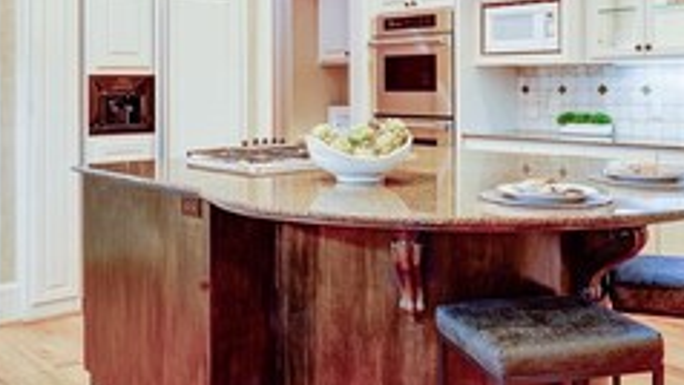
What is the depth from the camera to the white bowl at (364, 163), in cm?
241.8
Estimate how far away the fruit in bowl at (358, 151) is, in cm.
244.3
